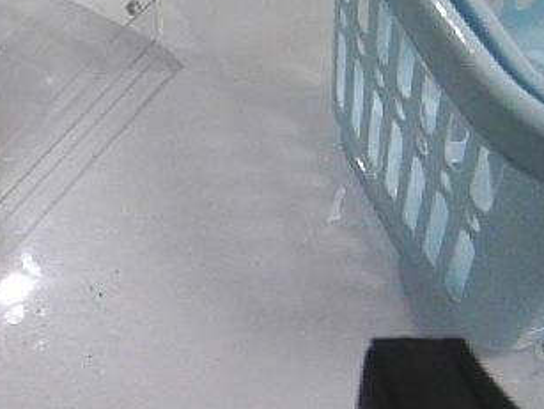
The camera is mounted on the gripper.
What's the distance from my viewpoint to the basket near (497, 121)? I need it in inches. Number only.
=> 9.8
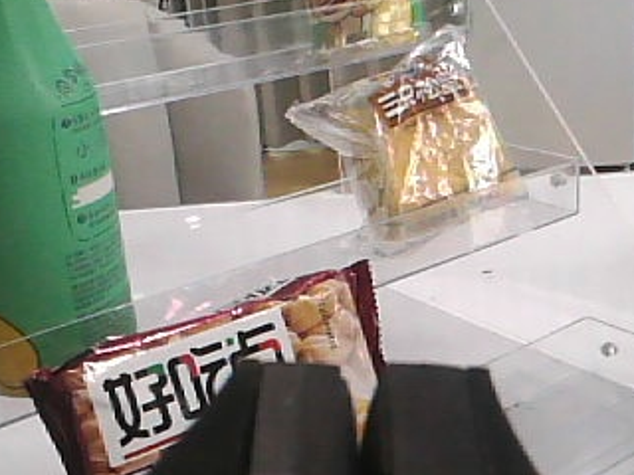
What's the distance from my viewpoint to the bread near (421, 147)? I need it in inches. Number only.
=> 19.2
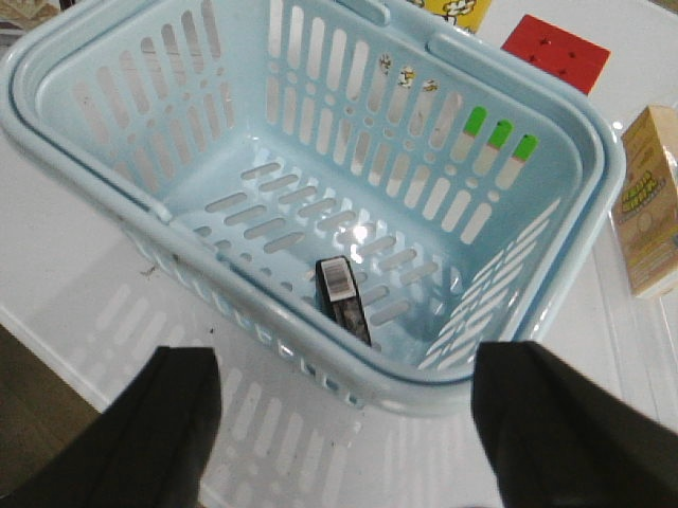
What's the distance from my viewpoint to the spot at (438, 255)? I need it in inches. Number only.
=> 18.0
